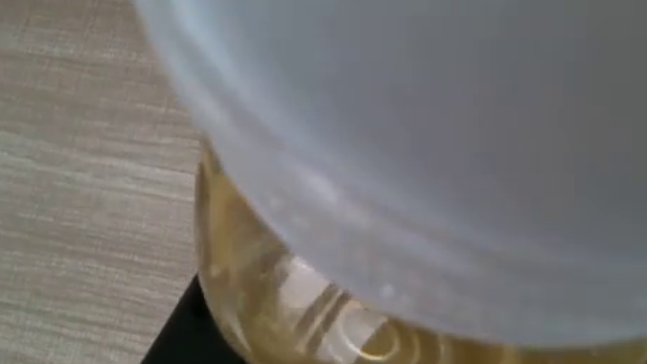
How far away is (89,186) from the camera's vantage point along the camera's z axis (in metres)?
0.217

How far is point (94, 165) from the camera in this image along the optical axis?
0.220 meters

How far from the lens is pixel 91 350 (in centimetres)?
19.7

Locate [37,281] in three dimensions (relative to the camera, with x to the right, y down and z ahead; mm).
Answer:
(-124, 43, 208)

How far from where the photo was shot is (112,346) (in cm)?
19.6

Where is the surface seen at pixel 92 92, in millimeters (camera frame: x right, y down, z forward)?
(-110, -43, 231)

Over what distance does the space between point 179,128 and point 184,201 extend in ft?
0.115

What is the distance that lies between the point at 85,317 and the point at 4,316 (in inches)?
1.42

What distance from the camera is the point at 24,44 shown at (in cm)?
24.4

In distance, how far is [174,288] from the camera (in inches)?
7.87

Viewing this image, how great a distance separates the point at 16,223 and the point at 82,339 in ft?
0.206

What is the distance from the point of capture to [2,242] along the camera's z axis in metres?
0.215

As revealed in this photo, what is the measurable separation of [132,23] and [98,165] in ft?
0.243

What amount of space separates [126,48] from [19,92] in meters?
0.056

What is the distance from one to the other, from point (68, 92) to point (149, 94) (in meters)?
0.041

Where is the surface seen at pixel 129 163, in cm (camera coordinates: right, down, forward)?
(-8.8, -0.8, 21.8)

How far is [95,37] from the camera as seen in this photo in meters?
0.240

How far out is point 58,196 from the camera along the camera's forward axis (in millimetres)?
218
